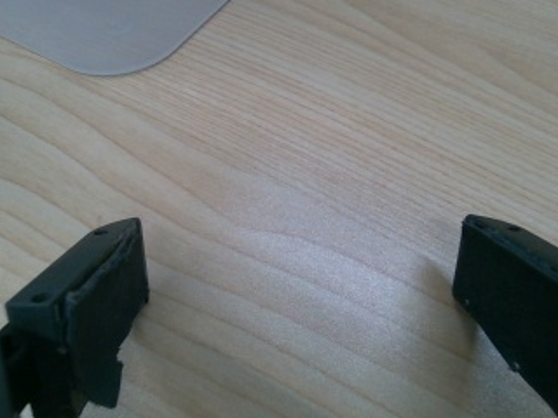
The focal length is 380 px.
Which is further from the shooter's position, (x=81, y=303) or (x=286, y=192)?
(x=286, y=192)

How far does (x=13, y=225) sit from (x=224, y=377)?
0.249 ft

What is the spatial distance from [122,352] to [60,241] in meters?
0.04

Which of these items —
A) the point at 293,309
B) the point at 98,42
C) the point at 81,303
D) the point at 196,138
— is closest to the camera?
the point at 81,303

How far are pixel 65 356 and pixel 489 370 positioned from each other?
9.3 centimetres

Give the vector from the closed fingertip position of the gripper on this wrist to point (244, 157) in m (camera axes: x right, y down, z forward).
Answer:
(-0.017, -0.023, 0.008)

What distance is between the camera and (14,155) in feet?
0.39

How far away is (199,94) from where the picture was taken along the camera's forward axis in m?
0.13

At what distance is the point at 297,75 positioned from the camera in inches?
5.42

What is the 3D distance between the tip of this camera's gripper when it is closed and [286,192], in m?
0.01

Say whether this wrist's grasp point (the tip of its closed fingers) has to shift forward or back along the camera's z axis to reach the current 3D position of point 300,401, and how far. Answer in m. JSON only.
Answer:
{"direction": "back", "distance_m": 0.023}

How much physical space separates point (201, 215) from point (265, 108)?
4.5 cm

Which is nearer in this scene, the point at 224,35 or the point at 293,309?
the point at 293,309

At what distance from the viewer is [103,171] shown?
11.8cm

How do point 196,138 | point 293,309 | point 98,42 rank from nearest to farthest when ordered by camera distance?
point 293,309, point 196,138, point 98,42

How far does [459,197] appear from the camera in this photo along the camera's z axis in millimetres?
115

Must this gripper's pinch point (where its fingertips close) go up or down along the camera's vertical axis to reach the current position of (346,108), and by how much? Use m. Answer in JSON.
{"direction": "up", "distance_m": 0.041}

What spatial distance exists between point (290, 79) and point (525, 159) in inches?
3.24

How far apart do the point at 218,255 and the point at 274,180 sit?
0.03 m

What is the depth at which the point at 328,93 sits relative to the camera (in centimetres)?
13.4

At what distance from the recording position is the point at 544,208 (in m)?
0.11

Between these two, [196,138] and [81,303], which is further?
[196,138]

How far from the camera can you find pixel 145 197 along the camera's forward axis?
113 millimetres

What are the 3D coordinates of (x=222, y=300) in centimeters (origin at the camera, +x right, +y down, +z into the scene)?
(-1.5, 2.4, 10.0)

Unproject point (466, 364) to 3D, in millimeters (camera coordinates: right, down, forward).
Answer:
(46, 38, 94)

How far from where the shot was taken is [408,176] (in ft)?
0.39

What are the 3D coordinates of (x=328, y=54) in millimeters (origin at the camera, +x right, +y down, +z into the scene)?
(19, -58, 143)
